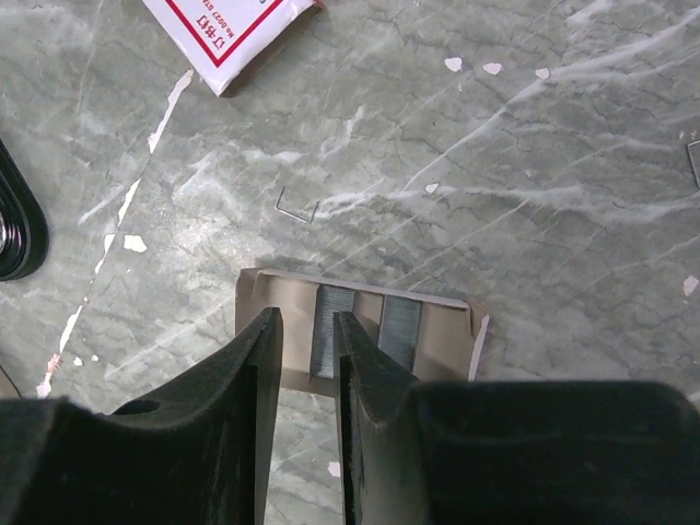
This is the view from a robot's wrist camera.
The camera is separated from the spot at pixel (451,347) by 16 cm.
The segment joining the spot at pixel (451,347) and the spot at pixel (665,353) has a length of 6 cm.
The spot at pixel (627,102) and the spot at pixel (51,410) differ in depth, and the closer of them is the spot at pixel (51,410).
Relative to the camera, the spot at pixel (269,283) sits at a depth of 16 cm.
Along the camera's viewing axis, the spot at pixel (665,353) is 15 cm out.
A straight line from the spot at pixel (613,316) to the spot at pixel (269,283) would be 11 cm long.
